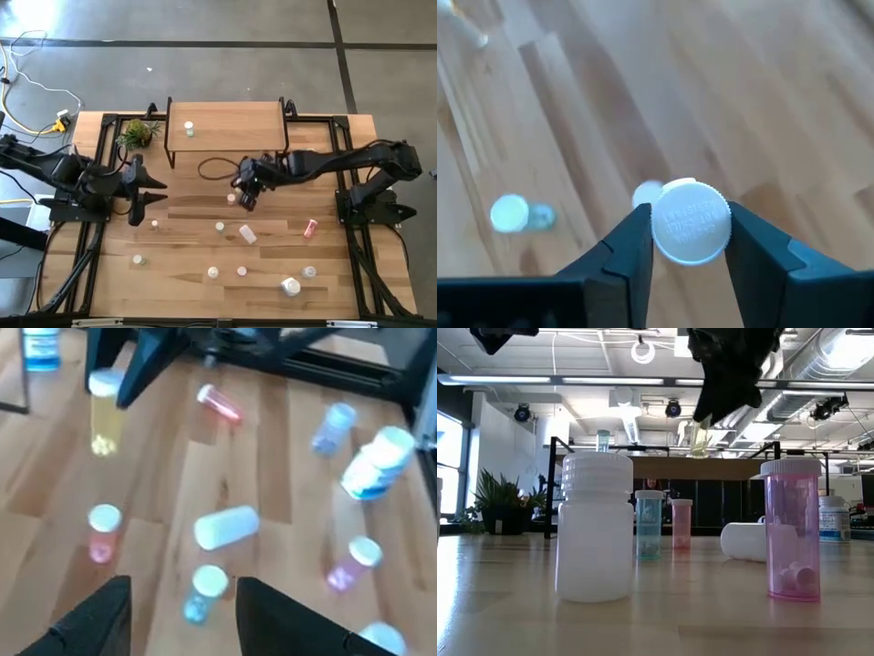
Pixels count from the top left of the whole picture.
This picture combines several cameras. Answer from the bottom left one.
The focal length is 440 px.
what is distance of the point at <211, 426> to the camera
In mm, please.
Roughly 586 mm
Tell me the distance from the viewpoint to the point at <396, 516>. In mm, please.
Roughly 554 mm
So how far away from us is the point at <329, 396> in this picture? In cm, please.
Roughly 70.7 cm
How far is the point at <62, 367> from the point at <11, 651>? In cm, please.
Roughly 41.0 cm
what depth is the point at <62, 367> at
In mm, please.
Roughly 595 mm
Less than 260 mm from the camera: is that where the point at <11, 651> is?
No
